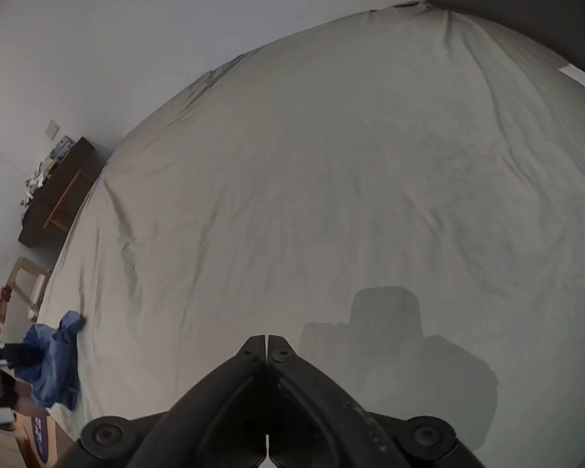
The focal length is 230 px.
<question>How far away does the surface at (114,234) sit from the point where this was shot? Round it.</question>
<answer>Looks like 17 inches.</answer>
<question>Looking at this photo, is the surface at (102,253) farther from the camera than the surface at (370,335)?</question>
<answer>yes</answer>
<question>Of the two, the surface at (342,249) and the surface at (248,127), which is closest to the camera?</question>
<answer>That would be the surface at (342,249).</answer>
<question>From the camera, how far is the surface at (425,259)? Round it.</question>
<answer>Close to 7 inches.</answer>
